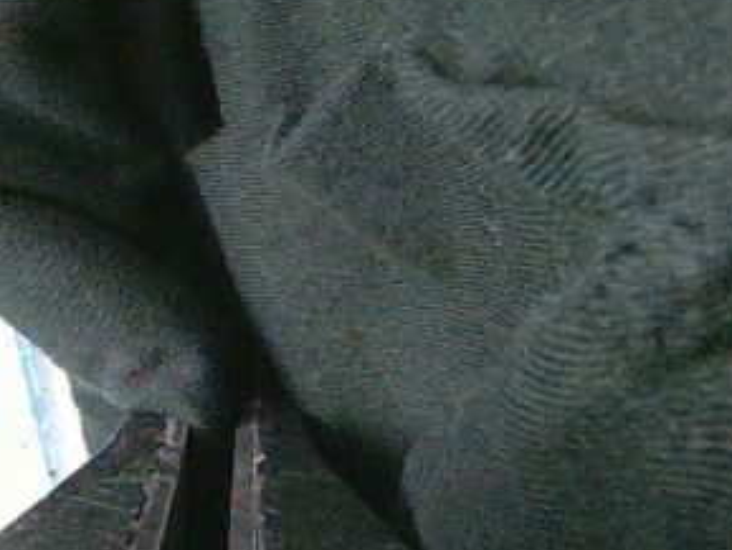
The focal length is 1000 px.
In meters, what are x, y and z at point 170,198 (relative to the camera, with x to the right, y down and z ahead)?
(-0.027, -0.011, 0.138)

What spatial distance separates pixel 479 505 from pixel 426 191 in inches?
1.28

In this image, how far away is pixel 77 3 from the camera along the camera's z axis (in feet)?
0.41

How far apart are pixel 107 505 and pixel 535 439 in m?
0.04

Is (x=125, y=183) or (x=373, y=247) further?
(x=125, y=183)

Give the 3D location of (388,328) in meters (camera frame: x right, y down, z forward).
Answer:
(0.002, 0.006, 0.116)

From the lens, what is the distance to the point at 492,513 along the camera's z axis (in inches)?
4.01

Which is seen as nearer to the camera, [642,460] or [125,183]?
[642,460]

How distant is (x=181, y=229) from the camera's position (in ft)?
0.45

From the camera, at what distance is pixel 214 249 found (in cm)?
13.9

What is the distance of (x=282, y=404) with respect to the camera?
0.12 metres

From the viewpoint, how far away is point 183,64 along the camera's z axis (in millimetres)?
132

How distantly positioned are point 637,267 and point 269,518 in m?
0.04

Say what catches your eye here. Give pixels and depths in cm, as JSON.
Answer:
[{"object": "black t-shirt", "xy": [571, 166], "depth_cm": 8.7}]

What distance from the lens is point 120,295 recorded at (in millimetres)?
127

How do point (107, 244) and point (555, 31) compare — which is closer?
point (555, 31)

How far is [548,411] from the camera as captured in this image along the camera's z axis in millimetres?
93

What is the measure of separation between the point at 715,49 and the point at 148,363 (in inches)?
3.16
